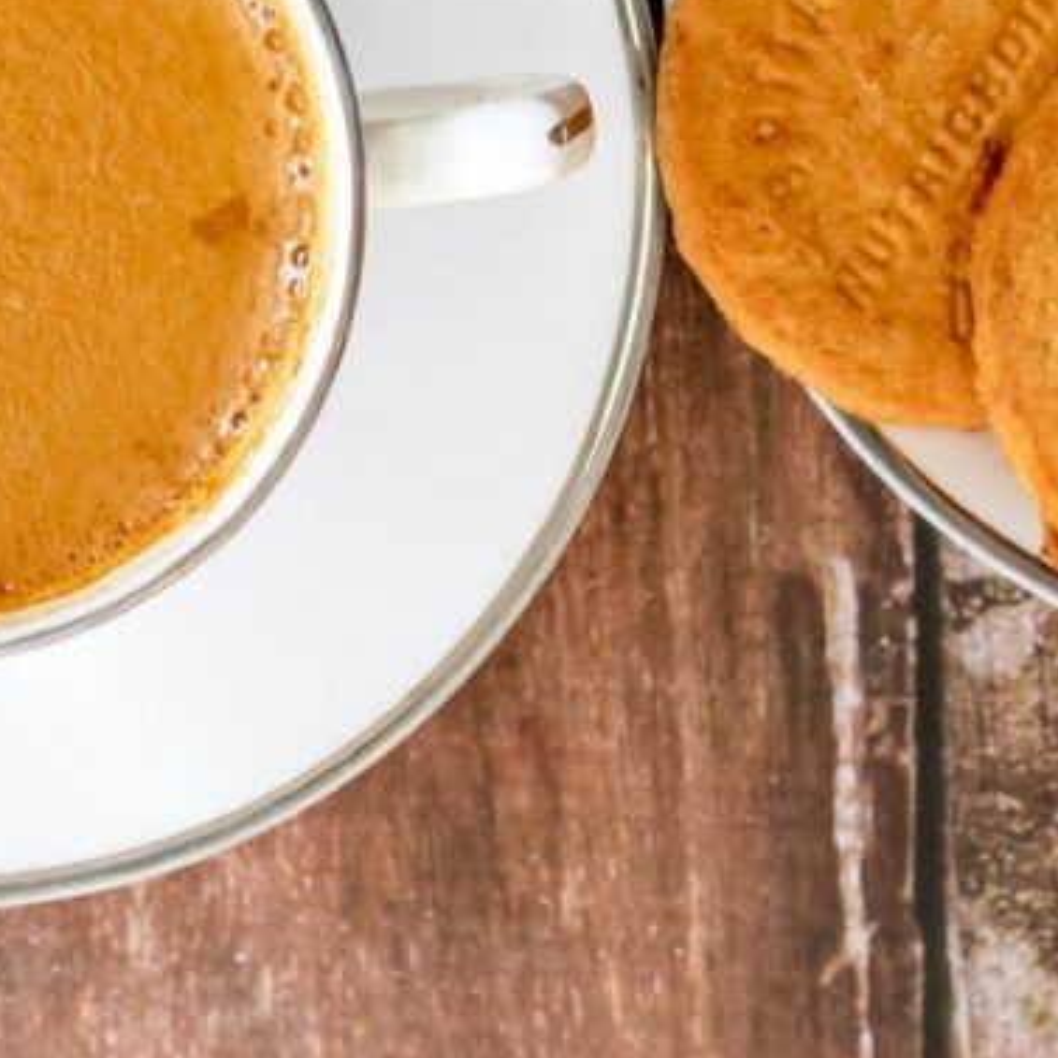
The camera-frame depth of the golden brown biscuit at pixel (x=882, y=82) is 0.354 m.
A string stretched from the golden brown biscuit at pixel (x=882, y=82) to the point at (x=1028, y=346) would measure 0.030 m.
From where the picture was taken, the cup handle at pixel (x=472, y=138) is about 0.315 m away.
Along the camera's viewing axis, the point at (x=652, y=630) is 0.383 m out.
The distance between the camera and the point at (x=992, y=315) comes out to 0.348 m.
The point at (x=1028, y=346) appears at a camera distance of 0.346 m.
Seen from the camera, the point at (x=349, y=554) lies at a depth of 0.357 m.
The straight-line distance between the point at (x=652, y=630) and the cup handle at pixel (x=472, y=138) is 0.090 m.
